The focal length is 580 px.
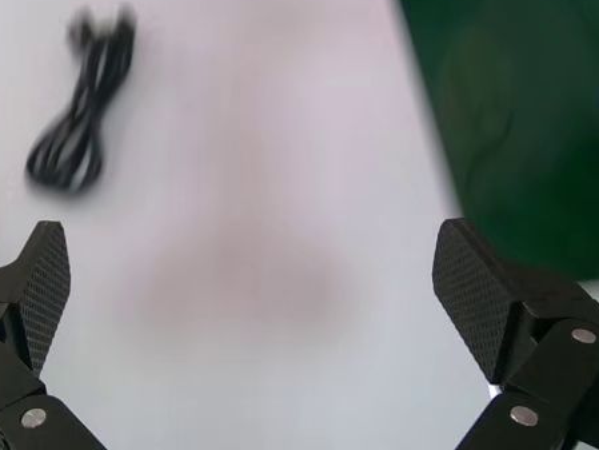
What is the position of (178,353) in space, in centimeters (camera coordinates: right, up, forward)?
(-8.1, -8.5, 37.9)

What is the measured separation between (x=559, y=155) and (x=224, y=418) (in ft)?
3.972

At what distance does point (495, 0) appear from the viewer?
1.607 meters

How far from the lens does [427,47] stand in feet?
5.046

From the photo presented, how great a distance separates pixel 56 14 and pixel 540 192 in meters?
1.091

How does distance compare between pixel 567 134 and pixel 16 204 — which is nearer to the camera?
pixel 16 204

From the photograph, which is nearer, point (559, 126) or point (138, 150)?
point (138, 150)

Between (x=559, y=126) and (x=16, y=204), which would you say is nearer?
(x=16, y=204)

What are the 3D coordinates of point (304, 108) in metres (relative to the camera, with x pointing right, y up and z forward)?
(0.003, 0.095, 0.475)

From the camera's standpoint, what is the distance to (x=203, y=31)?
51.9cm

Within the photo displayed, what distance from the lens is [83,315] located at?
15.40 inches

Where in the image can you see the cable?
(83, 114)

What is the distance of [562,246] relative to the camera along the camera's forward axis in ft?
4.143

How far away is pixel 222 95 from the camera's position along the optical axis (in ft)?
1.584

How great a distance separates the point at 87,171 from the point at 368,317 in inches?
9.47

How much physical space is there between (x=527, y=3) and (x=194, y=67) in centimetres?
136.9

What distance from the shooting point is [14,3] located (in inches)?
21.42

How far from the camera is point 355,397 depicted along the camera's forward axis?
1.203 ft
